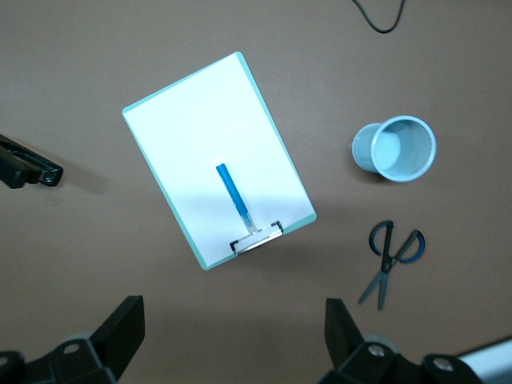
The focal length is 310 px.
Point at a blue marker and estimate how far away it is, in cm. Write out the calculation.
Position in the image: (225, 175)
Endpoints: (219, 165), (253, 232)
Size in the image = √((253 - 219)² + (232 - 165)²) = 75 px
True size ≈ 12.9 cm
Distance = focal length × true size / size in the image = 310 × 12.9 / 75 = 53.3 cm
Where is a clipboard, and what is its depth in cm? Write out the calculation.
Position in the image: (209, 120)
Endpoints: (180, 80), (261, 242)
Size in the image = √((261 - 180)² + (242 - 80)²) = 181 px
True size ≈ 30.4 cm
Distance = focal length × true size / size in the image = 310 × 30.4 / 181 = 52.1 cm
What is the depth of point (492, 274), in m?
0.55
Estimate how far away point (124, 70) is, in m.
0.51
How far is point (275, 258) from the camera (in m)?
0.55
